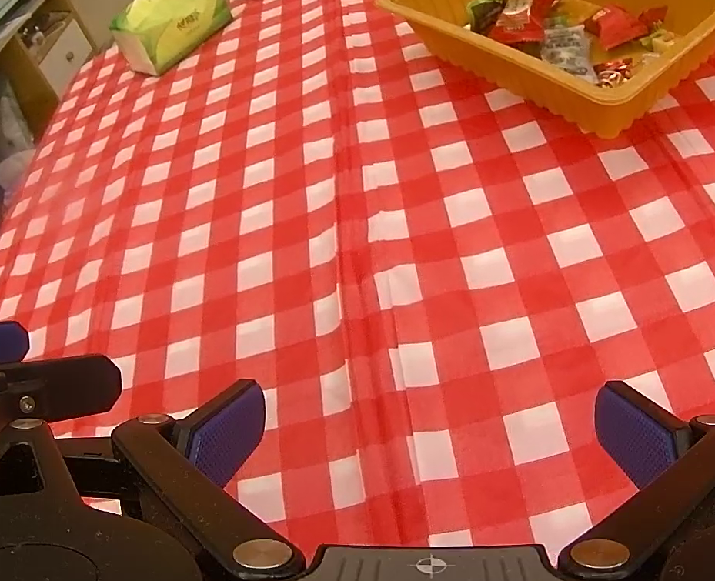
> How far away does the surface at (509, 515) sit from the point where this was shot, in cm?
Looks like 25.5 cm.
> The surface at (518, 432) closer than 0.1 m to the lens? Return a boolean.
False
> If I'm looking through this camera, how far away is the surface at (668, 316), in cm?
Depth: 28.4 cm.
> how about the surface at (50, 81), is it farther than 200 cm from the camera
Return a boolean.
False
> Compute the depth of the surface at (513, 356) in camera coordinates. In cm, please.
Its depth is about 30.2 cm.
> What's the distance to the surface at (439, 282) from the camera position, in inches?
The depth is 13.6 in.
